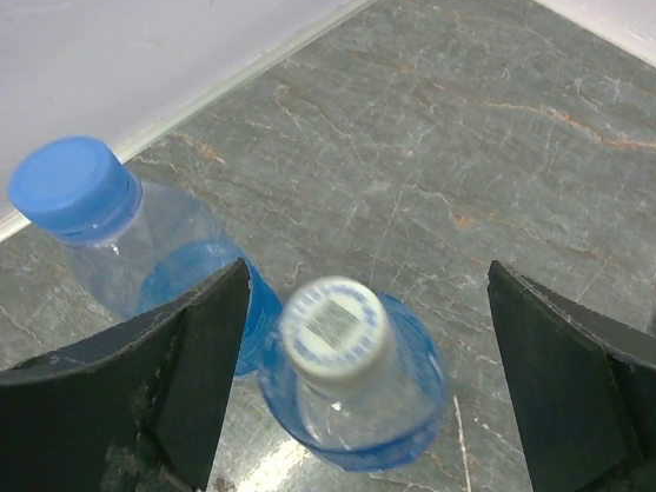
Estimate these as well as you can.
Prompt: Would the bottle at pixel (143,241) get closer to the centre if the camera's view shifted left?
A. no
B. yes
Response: B.

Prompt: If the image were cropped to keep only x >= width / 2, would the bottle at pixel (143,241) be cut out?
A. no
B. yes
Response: B.

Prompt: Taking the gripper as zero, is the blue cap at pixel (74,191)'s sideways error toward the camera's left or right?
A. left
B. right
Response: A.

